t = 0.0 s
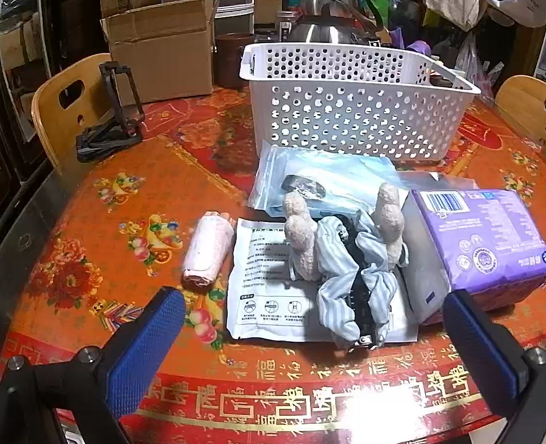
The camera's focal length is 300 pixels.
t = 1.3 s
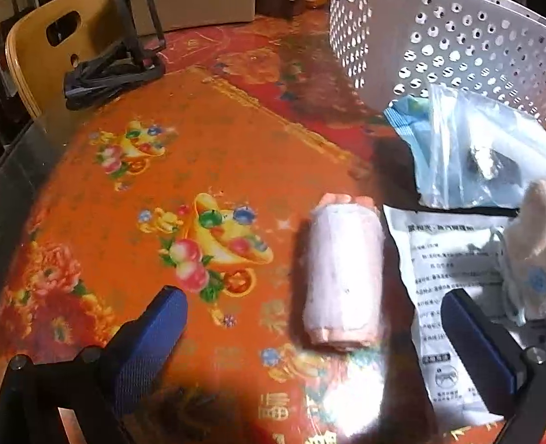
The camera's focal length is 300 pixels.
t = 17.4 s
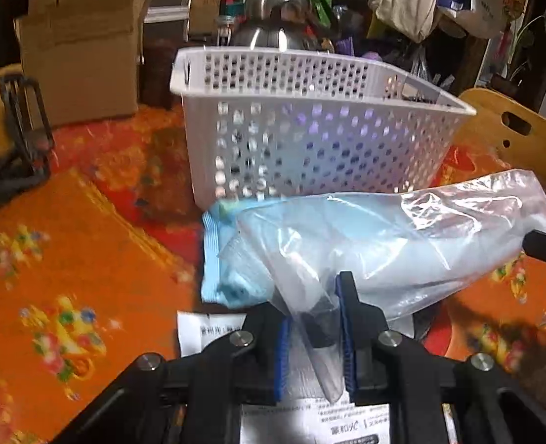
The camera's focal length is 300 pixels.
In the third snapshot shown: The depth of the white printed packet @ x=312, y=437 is 12.7 cm.
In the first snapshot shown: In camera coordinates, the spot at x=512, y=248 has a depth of 17.5 cm.
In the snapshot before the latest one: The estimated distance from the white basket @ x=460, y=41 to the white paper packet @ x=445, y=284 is 16.4 cm.
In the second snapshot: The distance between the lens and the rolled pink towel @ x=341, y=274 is 12.1 cm.
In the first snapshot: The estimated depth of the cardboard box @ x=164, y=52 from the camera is 48.8 cm.
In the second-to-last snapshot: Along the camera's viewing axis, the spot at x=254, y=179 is 19.2 cm out.
